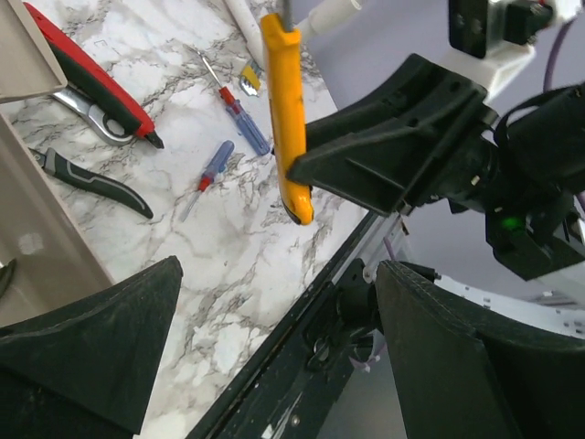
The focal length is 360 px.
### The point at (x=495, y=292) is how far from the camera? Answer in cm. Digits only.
74

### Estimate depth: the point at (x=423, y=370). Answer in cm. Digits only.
10

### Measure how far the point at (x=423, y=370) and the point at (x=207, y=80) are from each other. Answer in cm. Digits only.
46

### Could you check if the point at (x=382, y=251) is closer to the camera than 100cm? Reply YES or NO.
YES

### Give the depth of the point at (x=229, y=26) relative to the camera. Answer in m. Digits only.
0.52

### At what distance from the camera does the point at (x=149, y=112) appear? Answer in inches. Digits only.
15

